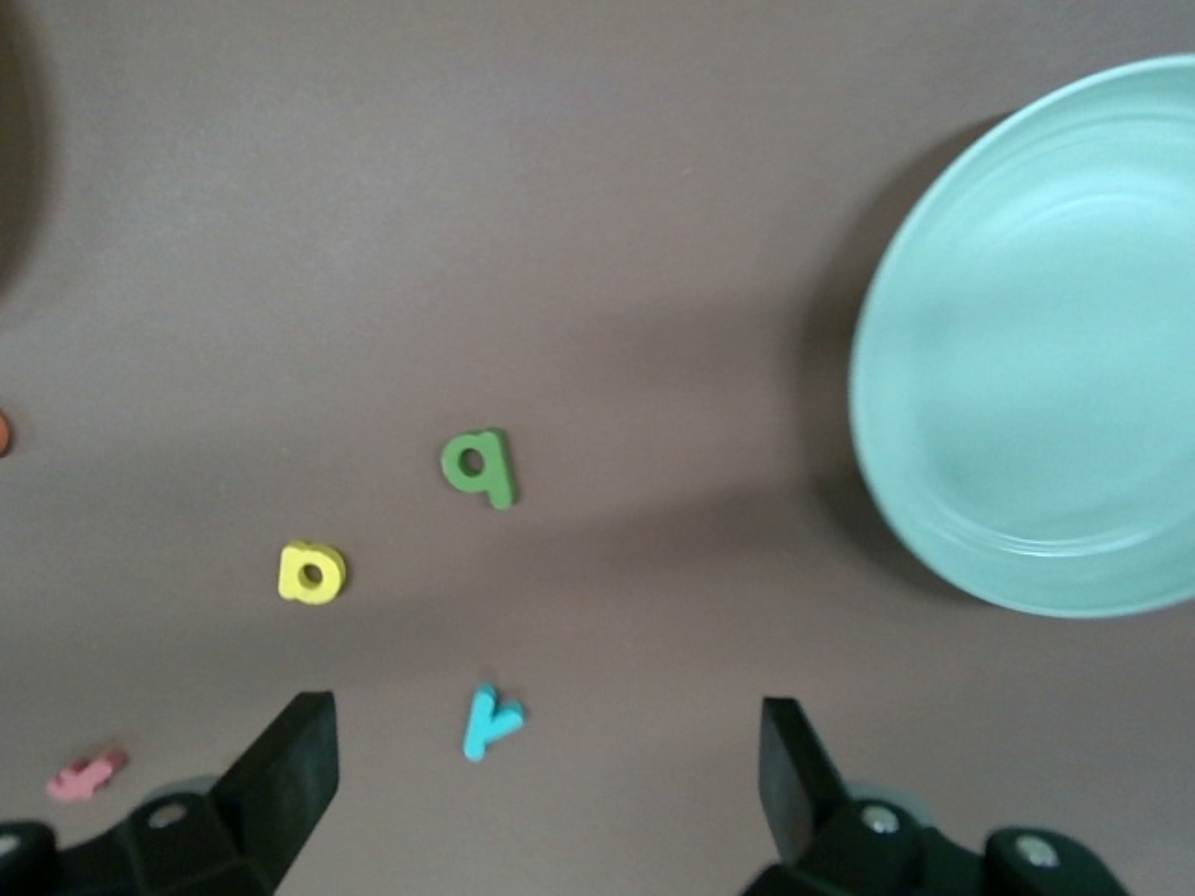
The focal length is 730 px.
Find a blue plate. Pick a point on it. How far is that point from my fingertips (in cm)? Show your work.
Where the fingertips would meet: pixel (554, 713), depth: about 16.4 cm
Blue plate: pixel (1022, 363), depth: about 27.5 cm
Ahead = object depth - fingertip depth = 27.5 - 16.4 = 11.1 cm
Right of the fingertips: about 17.2 cm
Down from the fingertips: about -9.4 cm
Distance = sqrt(ahead^2 + right^2 + down^2) = sqrt(11.1^2 + 17.2^2 + (-9.4)^2) = 22.5 cm
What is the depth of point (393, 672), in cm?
31.8
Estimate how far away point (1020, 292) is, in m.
0.268
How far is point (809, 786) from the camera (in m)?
0.115
